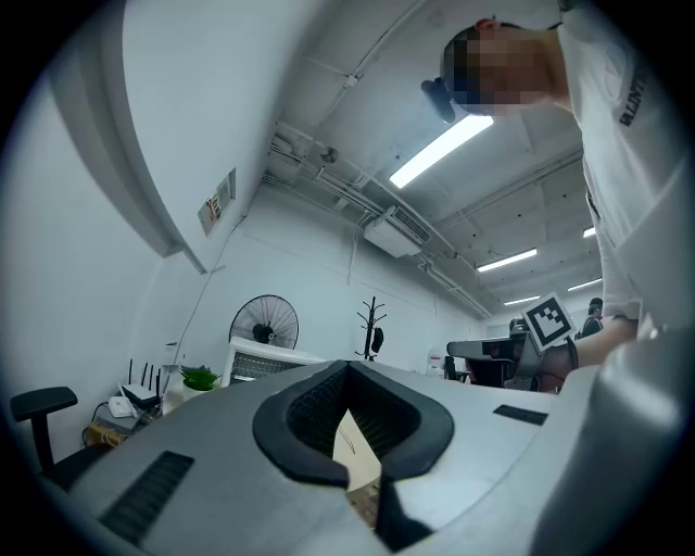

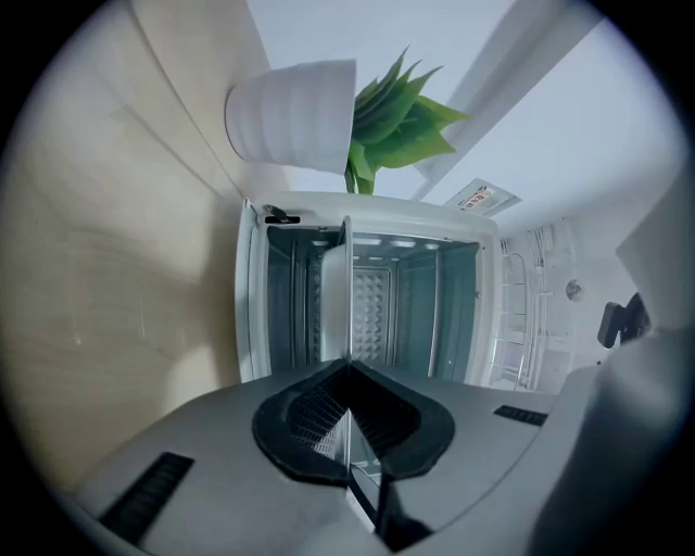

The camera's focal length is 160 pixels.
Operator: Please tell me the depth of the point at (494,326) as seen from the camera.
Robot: approx. 0.5 feet
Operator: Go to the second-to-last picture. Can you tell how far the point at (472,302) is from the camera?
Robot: approx. 14.0 feet
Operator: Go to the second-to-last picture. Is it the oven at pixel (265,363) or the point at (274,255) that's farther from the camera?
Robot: the point at (274,255)
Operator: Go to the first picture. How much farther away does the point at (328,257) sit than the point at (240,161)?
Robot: approx. 4.4 feet
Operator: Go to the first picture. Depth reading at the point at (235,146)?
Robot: approx. 3.0 feet
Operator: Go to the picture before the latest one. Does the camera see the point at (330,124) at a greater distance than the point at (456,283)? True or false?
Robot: false
